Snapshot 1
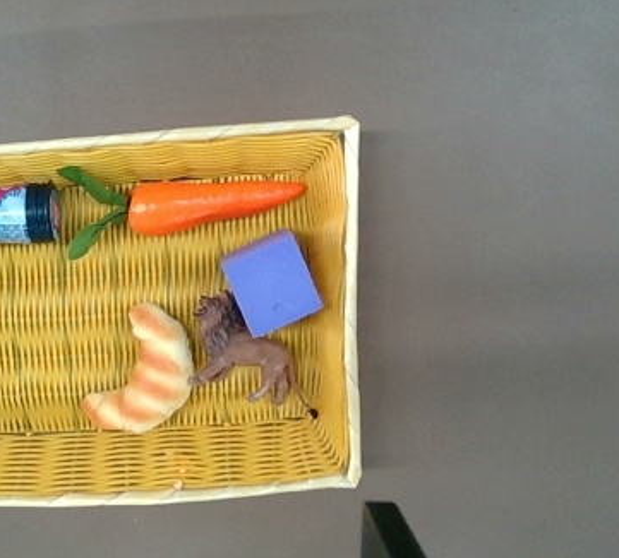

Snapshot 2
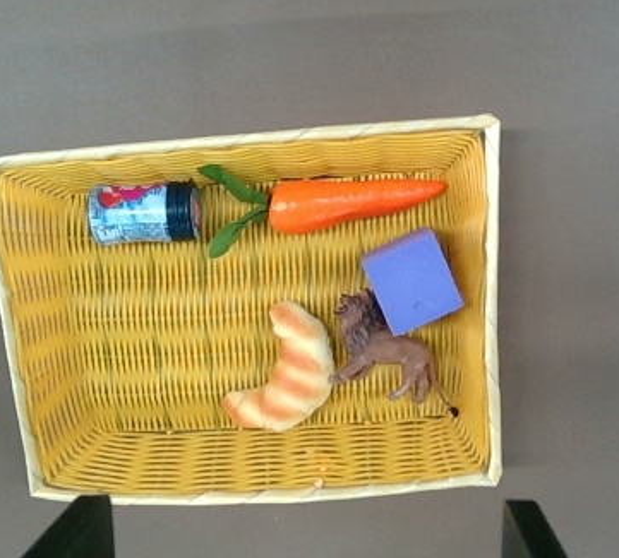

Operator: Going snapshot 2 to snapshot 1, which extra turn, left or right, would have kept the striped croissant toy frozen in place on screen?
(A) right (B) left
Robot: B
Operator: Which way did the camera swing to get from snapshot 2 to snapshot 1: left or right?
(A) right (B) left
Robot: A
